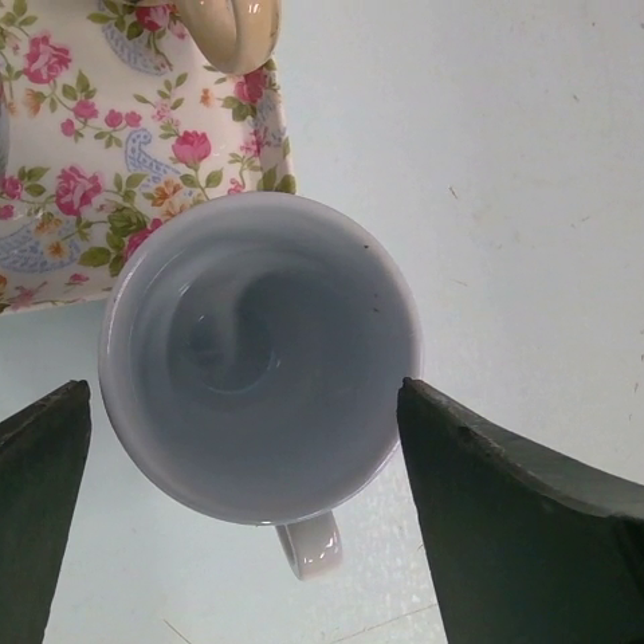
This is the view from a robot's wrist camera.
**Question:** Robot gripper question: is the tray at pixel <149, 134> within 60mm of the fingertips in a straight line?
A. Yes
B. No
**Answer:** B

**Question:** Does the distance from the fingertips to the mug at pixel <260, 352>, in a straight line, come to at most 30mm?
A. Yes
B. No
**Answer:** B

**Question:** Is the tan cup out of reach for the gripper fingertips if they can only go 170mm in a straight line?
A. No
B. Yes
**Answer:** A

